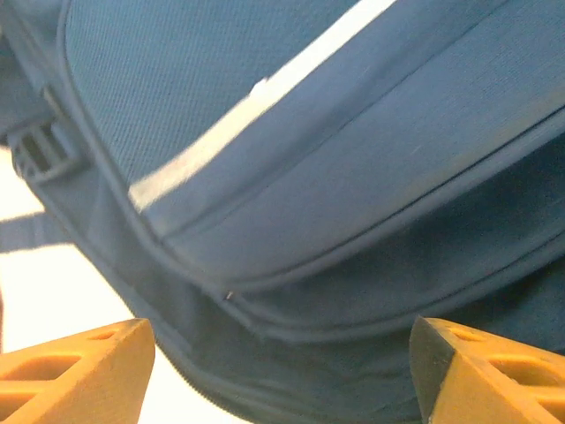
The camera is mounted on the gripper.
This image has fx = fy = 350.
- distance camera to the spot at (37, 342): 0.237 meters.
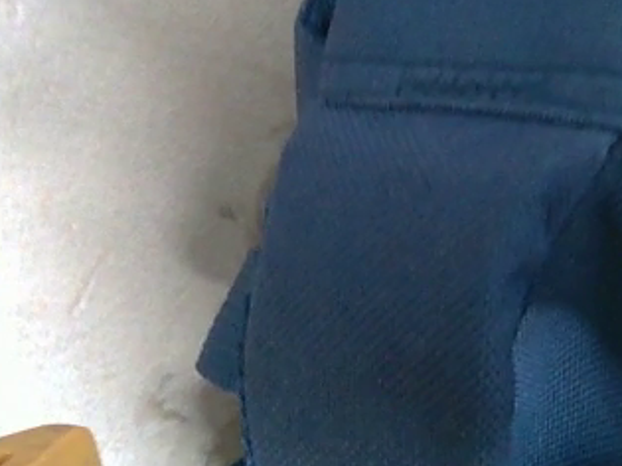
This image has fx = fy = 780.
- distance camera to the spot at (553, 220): 0.091 meters.
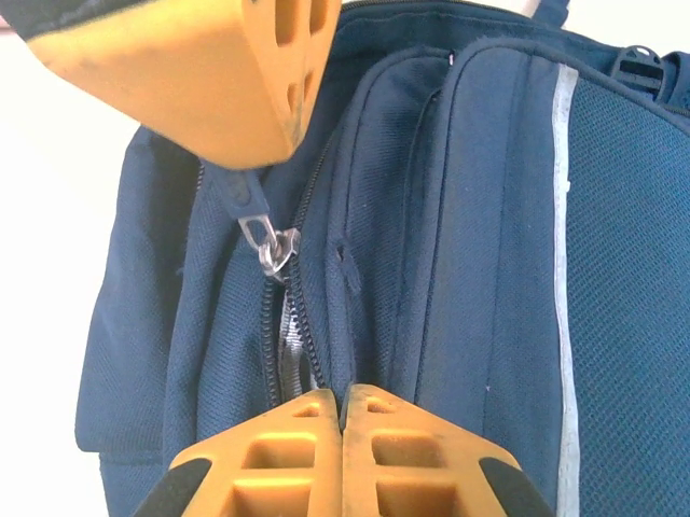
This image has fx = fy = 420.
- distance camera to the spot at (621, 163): 0.151 meters.
